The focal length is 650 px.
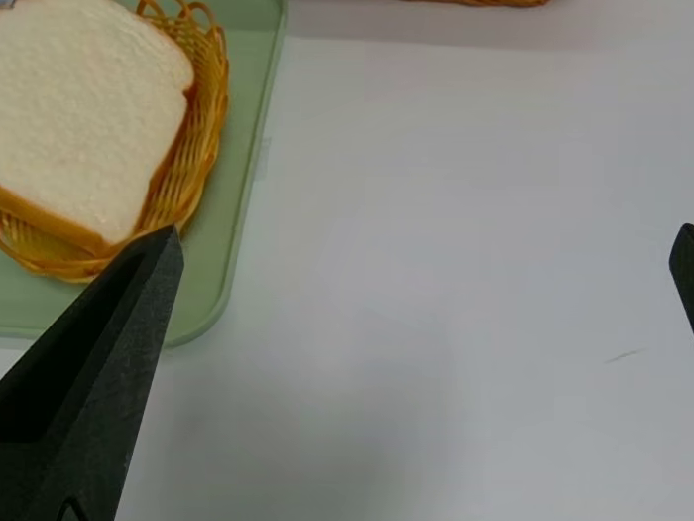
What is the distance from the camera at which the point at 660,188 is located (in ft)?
1.15

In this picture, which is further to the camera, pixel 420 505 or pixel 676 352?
pixel 676 352

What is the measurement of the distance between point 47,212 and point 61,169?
2.2 centimetres

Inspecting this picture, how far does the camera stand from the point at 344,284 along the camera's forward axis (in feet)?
1.07

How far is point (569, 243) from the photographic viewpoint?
335 mm

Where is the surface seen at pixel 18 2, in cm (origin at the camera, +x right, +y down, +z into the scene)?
(-15.8, -12.4, 31.6)

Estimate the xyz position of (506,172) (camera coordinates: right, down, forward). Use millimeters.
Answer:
(90, -49, 359)

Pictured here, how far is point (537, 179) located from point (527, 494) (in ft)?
0.56

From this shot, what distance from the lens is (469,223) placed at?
0.34 m

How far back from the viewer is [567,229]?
0.34 metres

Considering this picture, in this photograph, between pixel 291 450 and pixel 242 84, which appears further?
pixel 242 84

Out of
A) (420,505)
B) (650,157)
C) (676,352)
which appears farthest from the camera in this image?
(650,157)

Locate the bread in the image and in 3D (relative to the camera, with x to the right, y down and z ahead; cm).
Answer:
(47, 111), at (-13.7, -6.8, 29.9)

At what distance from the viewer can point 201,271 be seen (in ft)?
1.09

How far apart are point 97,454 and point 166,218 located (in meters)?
0.25

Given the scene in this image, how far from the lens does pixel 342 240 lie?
1.117ft

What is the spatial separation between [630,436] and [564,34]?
0.26m

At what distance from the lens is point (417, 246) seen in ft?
1.11
